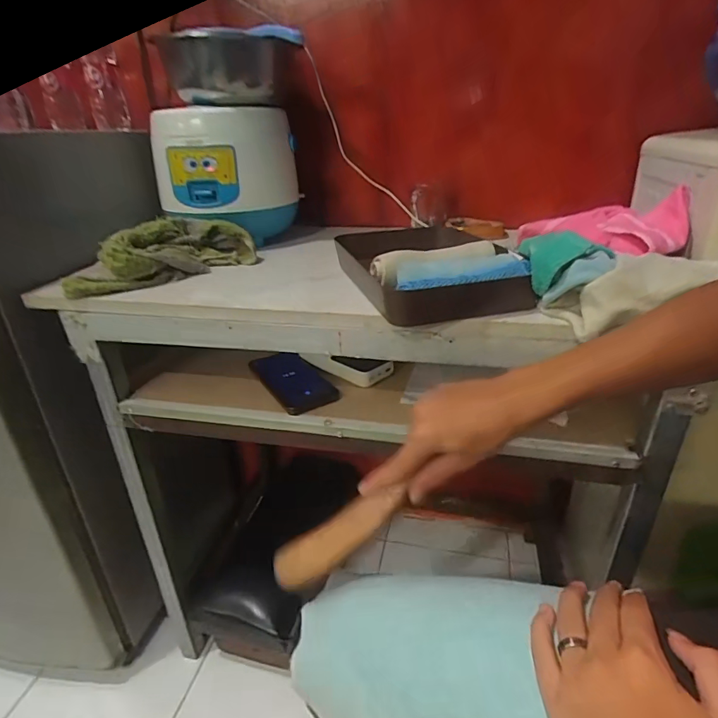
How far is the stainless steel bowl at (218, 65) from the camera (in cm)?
64.6
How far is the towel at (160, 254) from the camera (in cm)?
63.6
